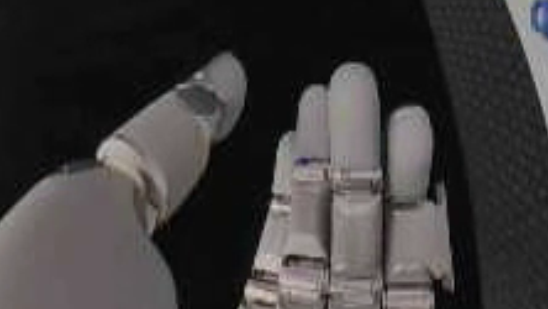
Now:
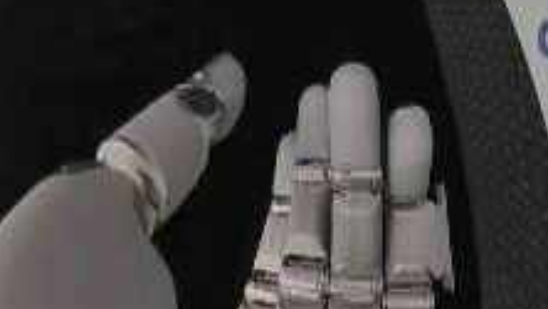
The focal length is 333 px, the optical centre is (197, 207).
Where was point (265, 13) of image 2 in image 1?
[264, 7]
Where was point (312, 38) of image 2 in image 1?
[310, 31]
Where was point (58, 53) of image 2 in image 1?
[57, 49]
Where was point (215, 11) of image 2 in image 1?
[214, 5]
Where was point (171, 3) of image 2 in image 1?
out of view
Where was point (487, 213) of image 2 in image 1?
[485, 197]
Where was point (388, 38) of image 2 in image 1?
[387, 30]
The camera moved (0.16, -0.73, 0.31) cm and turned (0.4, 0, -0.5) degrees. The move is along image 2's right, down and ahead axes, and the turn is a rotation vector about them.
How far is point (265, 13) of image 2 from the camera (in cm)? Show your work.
Match in image 1: (264, 7)
Lens distortion: too large to triangulate
Depth by eye ≈ 71.8 cm
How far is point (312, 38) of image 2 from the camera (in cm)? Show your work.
Match in image 1: (310, 31)
Lens distortion: too large to triangulate
Depth by eye ≈ 67.0 cm
